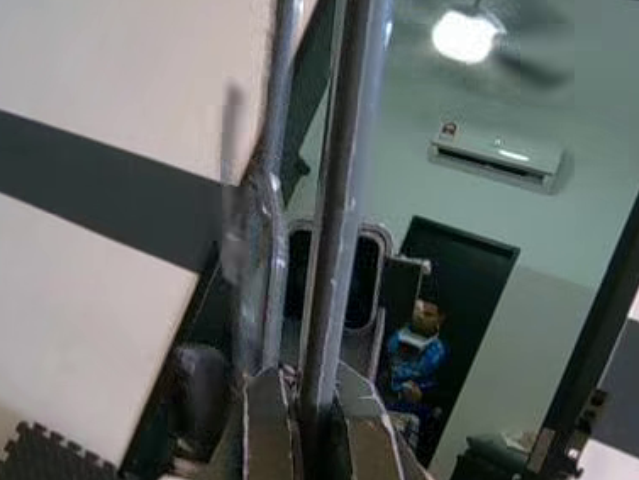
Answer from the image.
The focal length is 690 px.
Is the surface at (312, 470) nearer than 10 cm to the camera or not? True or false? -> True.
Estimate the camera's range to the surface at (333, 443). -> Around 8.2 cm.
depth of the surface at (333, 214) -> Around 7.7 cm.
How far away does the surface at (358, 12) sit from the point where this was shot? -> Around 6.9 cm.
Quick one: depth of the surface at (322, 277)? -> Around 8.0 cm.
